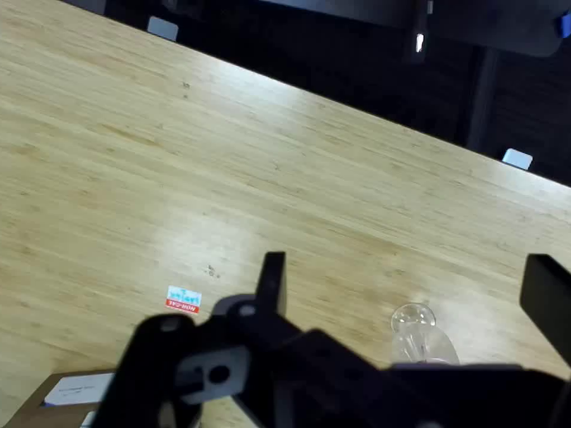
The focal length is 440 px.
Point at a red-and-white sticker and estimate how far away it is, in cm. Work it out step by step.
Location: (184, 299)
Edge pixels: (166, 295), (199, 303)
Apparent span = √((199 - 166)² + (303 - 295)²) = 34 px
Actual span ≈ 5.1 cm
Depth = focal length · actual span / apparent span = 440 · 5.1 / 34 = 66.0 cm
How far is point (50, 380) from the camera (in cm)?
69.5
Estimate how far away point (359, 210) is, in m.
0.60
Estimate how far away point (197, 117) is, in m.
0.57
